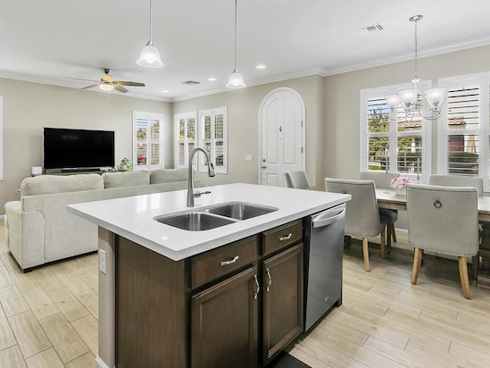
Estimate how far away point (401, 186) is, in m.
3.40
